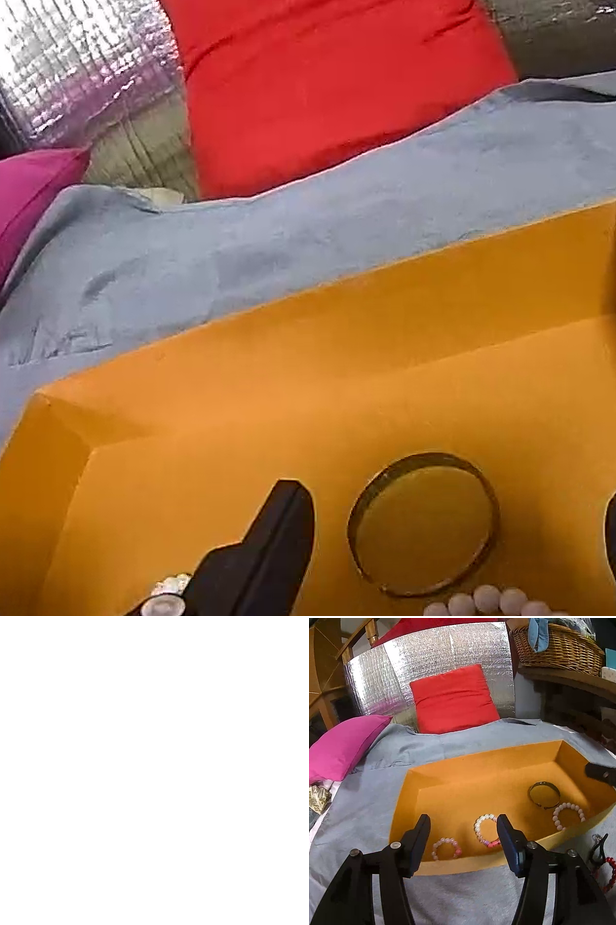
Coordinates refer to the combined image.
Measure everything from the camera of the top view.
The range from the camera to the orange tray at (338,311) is 281mm.
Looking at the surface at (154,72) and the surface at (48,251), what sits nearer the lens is the surface at (48,251).
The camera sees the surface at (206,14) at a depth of 741mm.
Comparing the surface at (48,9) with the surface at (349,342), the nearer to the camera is the surface at (349,342).
